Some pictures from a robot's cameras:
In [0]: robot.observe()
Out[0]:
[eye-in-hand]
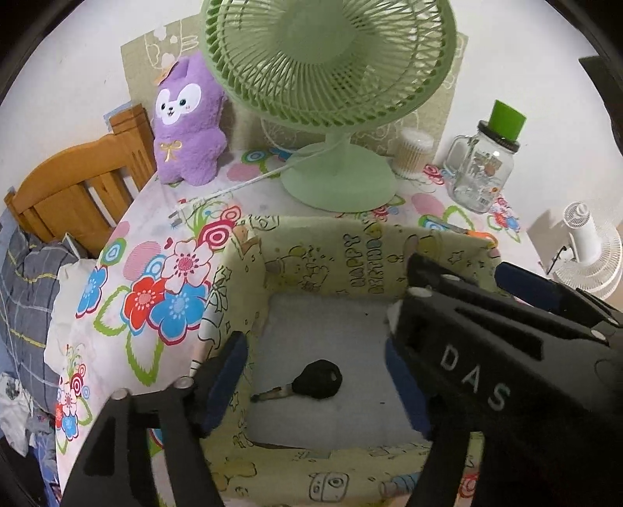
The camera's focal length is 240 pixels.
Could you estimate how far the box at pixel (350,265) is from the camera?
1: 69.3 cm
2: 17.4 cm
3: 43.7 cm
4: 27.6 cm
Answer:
2
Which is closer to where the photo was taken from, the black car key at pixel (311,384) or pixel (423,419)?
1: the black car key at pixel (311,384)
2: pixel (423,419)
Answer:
2
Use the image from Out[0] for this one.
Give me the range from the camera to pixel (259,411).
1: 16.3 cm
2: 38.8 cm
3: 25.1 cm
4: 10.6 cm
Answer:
1
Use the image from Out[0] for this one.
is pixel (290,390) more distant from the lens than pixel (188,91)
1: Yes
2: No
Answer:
2
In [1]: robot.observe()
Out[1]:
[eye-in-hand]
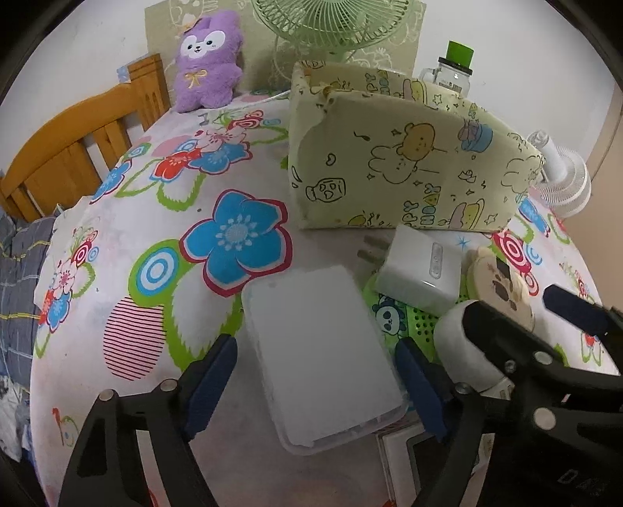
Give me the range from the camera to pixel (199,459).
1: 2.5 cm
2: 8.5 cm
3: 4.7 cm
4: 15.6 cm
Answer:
2
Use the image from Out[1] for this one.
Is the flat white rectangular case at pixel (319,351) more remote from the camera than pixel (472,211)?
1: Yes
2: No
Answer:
2
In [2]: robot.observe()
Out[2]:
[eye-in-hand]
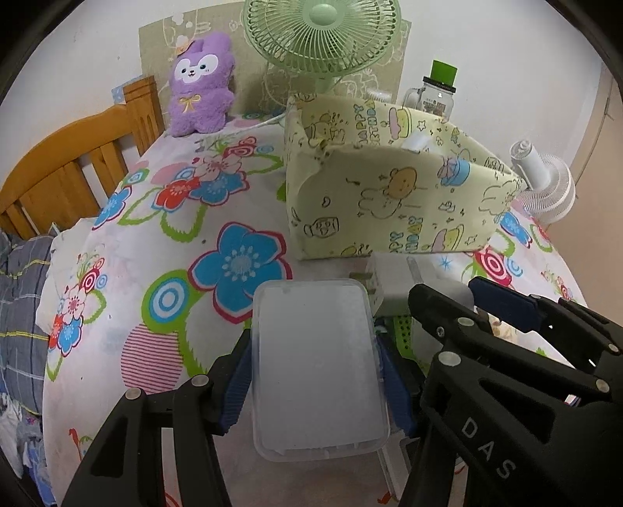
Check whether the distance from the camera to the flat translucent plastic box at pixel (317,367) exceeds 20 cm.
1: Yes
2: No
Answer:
2
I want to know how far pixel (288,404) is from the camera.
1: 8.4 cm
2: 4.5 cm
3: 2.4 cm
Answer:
1
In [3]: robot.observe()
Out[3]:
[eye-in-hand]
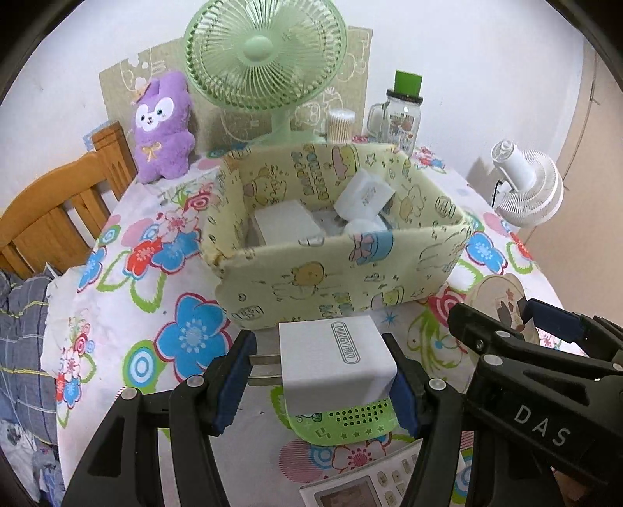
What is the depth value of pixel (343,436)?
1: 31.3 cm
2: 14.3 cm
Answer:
2
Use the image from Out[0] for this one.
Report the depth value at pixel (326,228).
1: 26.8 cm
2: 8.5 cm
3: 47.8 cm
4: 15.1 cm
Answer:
4
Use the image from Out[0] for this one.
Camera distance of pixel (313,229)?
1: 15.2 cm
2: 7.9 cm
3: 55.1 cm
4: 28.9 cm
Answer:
1
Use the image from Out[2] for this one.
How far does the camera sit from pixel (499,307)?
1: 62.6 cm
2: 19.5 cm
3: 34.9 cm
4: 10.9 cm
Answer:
4
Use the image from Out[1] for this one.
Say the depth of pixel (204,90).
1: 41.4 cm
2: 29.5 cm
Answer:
2
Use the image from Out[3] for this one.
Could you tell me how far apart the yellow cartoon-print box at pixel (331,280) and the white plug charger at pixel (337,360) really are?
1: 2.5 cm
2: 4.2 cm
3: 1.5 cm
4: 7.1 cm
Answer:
4
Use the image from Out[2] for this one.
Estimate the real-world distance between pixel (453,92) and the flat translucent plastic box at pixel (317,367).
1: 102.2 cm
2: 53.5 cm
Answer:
2
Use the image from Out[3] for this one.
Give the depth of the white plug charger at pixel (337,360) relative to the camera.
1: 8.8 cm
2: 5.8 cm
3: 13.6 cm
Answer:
1
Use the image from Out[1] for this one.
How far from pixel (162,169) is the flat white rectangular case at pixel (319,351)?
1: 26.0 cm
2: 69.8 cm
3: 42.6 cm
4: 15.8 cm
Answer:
1
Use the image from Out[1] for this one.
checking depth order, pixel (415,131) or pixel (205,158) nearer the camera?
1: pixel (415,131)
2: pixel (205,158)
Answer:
1
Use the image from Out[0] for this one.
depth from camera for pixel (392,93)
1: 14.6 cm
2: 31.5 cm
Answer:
1
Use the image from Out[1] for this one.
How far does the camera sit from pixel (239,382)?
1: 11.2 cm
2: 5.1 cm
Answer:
1
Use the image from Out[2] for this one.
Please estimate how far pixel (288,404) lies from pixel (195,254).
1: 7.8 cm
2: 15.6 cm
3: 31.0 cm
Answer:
2
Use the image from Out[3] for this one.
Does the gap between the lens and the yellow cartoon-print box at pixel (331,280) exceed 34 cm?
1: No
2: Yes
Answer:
1
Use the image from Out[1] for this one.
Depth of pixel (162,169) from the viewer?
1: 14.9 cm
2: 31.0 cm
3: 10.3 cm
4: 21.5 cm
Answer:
4
